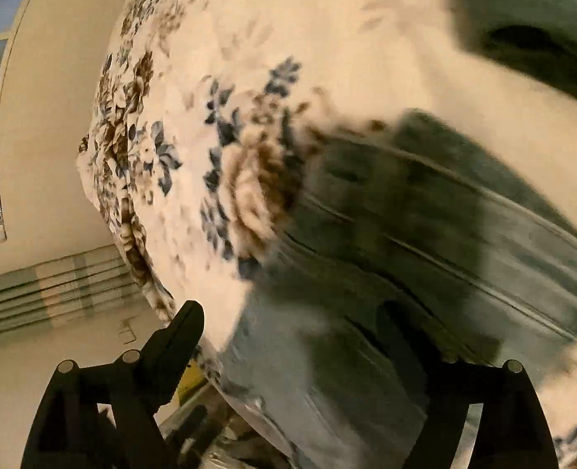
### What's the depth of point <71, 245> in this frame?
around 3.6 feet

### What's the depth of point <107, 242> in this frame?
around 4.1 feet

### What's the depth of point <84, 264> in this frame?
around 3.8 feet

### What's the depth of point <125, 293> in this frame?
around 4.5 feet

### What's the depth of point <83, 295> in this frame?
around 3.8 feet

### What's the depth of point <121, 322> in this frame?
around 4.3 feet

